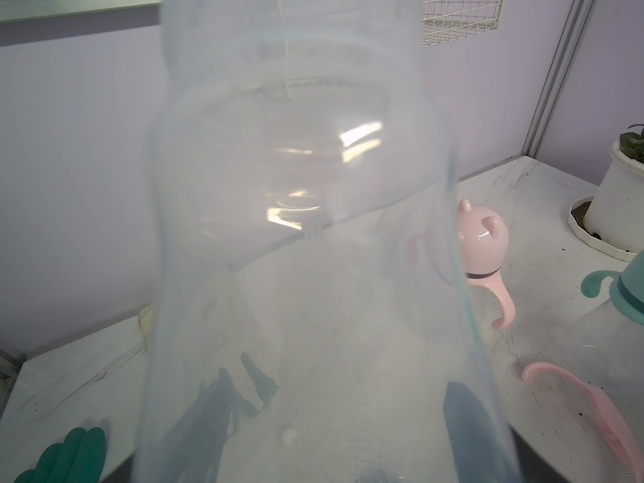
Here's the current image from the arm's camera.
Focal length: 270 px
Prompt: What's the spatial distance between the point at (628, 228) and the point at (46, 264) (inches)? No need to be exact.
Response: It comes to 35 in.

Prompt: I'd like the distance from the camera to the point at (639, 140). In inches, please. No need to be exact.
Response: Roughly 16 in from the viewpoint.

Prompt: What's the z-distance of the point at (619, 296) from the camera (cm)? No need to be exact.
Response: Close to 25 cm.

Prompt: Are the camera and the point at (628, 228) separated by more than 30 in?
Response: no

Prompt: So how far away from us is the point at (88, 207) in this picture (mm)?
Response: Maybe 402 mm.

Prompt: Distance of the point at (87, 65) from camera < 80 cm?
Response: yes

